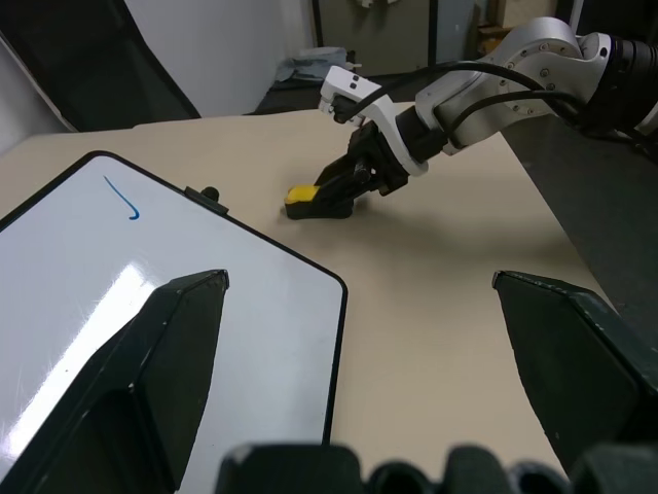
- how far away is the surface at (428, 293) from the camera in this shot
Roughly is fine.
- 13 inches.
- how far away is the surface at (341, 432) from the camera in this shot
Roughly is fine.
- 10 inches.
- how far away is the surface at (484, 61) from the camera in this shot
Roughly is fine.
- 12 inches.
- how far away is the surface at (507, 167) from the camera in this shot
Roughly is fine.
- 17 inches.
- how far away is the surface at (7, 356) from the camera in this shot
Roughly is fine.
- 7 inches.
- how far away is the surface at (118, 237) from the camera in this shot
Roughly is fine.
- 9 inches.
